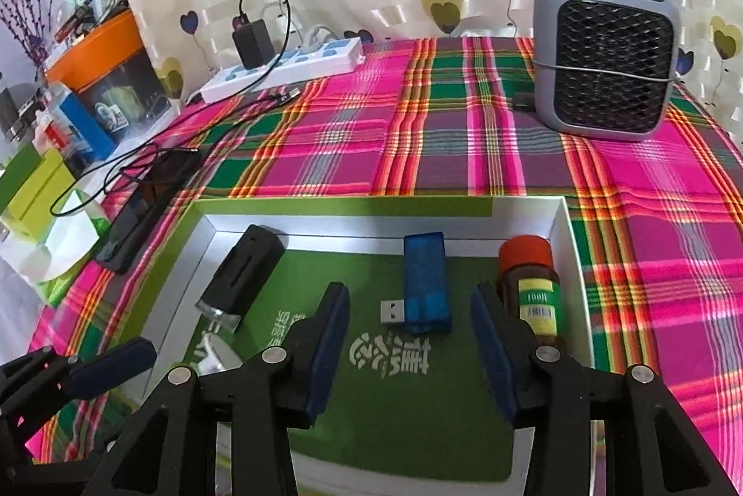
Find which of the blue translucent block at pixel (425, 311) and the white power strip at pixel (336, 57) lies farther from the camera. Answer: the white power strip
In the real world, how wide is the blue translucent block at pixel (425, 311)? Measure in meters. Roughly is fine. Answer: 0.02 m
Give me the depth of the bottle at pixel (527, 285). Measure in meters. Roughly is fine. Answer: 0.13 m
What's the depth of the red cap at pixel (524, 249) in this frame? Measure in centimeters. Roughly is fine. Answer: 14 cm
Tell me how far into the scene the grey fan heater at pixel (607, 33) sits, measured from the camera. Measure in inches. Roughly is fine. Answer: 7 in
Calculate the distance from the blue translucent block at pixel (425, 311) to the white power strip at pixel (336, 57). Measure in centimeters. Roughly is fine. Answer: 34 cm
